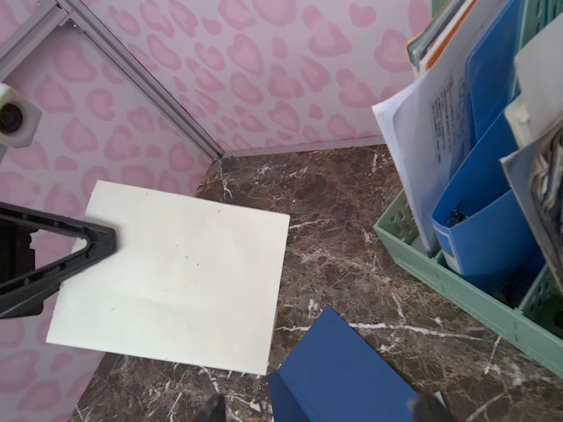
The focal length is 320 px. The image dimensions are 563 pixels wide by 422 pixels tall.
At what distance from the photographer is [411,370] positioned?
333 millimetres

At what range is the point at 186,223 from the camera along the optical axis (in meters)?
0.216

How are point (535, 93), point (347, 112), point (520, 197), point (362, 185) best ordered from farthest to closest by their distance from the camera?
1. point (347, 112)
2. point (362, 185)
3. point (520, 197)
4. point (535, 93)

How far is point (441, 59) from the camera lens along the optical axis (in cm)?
18.6

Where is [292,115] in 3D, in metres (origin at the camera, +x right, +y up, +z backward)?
(0.026, 0.178, -0.652)

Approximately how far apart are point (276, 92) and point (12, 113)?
0.453 m

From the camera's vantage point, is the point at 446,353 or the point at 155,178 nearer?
the point at 446,353

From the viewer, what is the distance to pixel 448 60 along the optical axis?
191 millimetres

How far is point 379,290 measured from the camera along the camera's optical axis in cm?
40.5

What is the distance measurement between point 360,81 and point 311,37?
0.323 ft

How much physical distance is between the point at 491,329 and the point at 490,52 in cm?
24.9

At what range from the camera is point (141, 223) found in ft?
0.697

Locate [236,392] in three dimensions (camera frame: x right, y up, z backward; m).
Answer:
(-0.064, -0.246, -0.455)

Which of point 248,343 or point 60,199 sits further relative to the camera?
point 60,199

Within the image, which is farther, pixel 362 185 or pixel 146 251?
pixel 362 185

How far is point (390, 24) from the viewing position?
0.423 meters

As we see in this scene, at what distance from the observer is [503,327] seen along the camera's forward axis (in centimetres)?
27.1

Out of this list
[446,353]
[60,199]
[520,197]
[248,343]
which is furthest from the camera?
[60,199]

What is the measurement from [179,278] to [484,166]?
254 millimetres

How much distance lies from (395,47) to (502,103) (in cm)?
23.3

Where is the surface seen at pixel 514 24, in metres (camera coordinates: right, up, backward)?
(0.173, 0.128, -0.223)

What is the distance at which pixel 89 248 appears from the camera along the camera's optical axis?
20.3 cm

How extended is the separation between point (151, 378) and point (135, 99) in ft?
1.813
